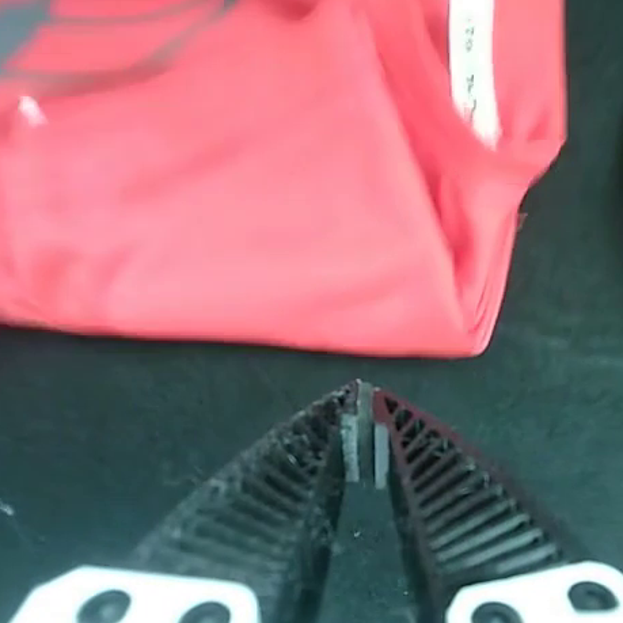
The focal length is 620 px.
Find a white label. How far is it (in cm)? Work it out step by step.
Pixel: (468, 21)
Edges: (449, 67), (492, 65)
Size in pixels = sqrt((492 - 449)**2 + (67 - 65)**2) = 43 px
Actual size ~ 1.2 cm
Distance from the camera = focal length * actual size / size in pixels = 620 * 1.2 / 43 = 17.3 cm
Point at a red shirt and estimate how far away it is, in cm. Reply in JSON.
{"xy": [266, 167], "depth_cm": 18.3}
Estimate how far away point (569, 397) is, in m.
0.211
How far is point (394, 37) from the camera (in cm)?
17.2
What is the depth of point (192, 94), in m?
0.182
